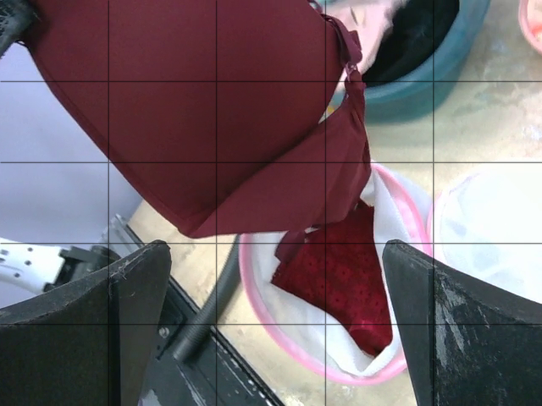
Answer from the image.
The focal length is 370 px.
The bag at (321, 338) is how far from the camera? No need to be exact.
293 mm

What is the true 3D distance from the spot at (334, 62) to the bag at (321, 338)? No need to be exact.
213 mm

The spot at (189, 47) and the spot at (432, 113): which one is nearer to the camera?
The spot at (189, 47)

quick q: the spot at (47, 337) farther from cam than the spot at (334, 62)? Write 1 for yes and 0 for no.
0

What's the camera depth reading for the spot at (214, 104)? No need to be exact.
164 mm

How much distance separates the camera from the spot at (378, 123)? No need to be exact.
462 mm

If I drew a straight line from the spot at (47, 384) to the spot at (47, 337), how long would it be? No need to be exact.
9 mm

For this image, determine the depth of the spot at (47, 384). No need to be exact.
72 mm

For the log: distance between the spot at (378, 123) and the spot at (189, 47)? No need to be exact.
355 mm

